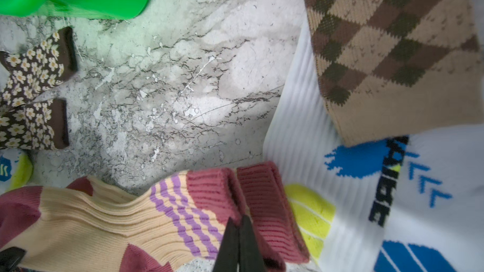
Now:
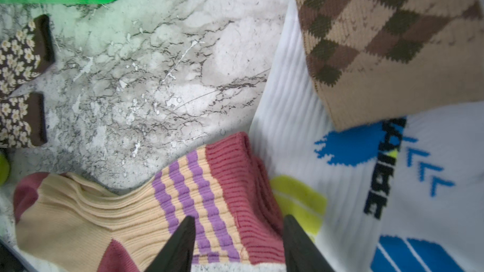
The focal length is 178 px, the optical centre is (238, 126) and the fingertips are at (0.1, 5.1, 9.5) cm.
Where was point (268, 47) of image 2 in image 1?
[281, 65]
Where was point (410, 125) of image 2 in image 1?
[412, 142]
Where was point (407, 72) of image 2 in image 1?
[410, 95]
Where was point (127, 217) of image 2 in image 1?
[139, 223]
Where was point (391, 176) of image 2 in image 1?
[394, 188]
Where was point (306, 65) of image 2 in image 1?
[318, 85]
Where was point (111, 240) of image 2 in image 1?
[127, 244]
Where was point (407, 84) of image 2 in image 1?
[410, 106]
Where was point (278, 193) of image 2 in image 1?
[291, 200]
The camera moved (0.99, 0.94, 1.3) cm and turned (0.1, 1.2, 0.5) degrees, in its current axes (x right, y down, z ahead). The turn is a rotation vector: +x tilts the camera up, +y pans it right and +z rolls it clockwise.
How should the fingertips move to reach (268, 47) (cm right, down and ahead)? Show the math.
In image 1: (281, 65)
Lens distortion: small
Without the rotation = (281, 65) rotated by (-0.1, -1.2, -0.5) degrees = (277, 65)
Shift in y = 65 - 47 = 18 px
Pixels from centre = 65 - 126 = -61 px
Depth = (focal length · move down - pixels from centre · move ahead) / shift = (178 · 0.94 - (-61) · 1.3) / 18 = (167.32 - (-79.3)) / 18 = 246.62 / 18 = 13.7 cm
Right of the camera ≈ 2.3 cm
Down from the camera ≈ -5.7 cm
From the fingertips = (right, down, depth) - fingertips = (2.3, -5.7, 13.7) - (0.1, 5.1, 9.5) = (2.2, -10.8, 4.2) cm
Would closing now pinch that exact spot? no
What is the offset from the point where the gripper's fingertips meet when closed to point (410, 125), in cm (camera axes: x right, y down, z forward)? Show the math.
In image 1: (412, 142)
Lens distortion: small, but non-square pixels can throw off triangulation
Depth ≈ 10.1 cm
Right of the camera = (x - centre x) · depth / focal length = (410 - 238) · 10.1 / 178 = 9.8 cm
Down from the camera = (y - centre y) · depth / focal length = (125 - 126) · 10.1 / 178 = -0.1 cm
From the fingertips = (right, down, depth) - fingertips = (9.8, -0.1, 10.1) - (0.1, 5.1, 9.5) = (9.7, -5.2, 0.6) cm
Would closing now pinch that exact spot? no
